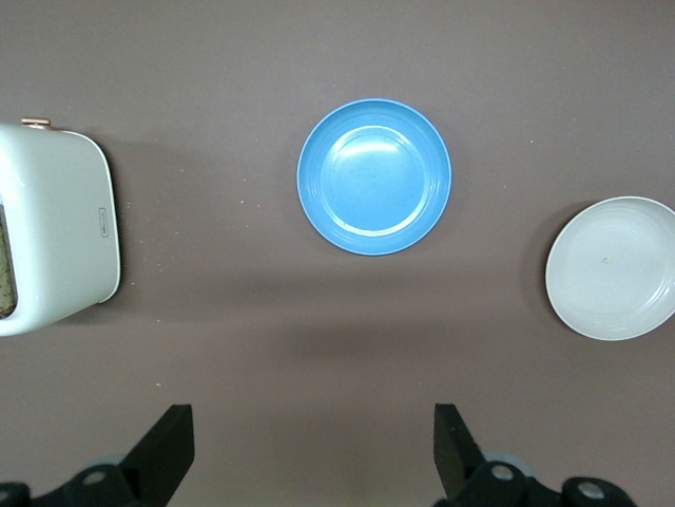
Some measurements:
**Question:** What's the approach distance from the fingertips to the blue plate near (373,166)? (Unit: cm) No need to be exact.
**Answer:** Something like 39cm.

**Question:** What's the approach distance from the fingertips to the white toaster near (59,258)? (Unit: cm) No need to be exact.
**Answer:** Something like 28cm.

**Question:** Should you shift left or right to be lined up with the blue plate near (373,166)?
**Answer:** Right.

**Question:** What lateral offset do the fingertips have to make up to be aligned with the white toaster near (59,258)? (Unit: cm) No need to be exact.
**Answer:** Best guess: 30cm to the left.

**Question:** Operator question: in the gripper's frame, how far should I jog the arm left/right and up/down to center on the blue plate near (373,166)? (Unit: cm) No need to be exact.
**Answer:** It's 5cm to the right and 15cm up.

